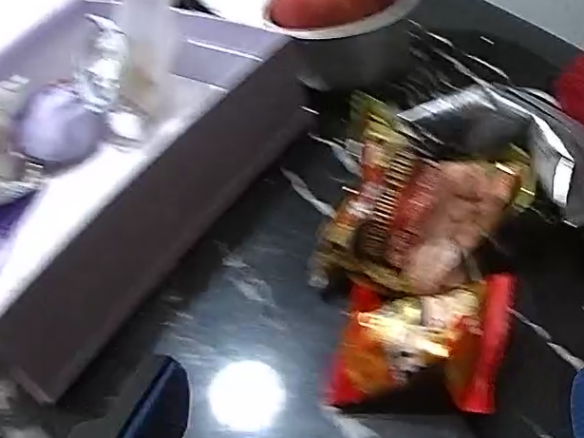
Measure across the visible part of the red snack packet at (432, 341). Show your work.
Real size ≈ 6.1 cm
Edge pixels: (342, 336), (505, 345)
Size in pixels = sqrt((505 - 342)^2 + (345 - 336)^2) = 163 px
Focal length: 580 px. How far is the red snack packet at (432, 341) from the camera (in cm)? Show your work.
Distance = focal length * real size / size in pixels = 580 * 6.1 / 163 = 21.7 cm
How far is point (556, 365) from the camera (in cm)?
22.3
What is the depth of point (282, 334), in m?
0.248
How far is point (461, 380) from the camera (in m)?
0.196
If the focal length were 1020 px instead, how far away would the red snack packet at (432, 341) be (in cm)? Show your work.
Distance = focal length * real size / size in pixels = 1020 * 6.1 / 163 = 38.2 cm
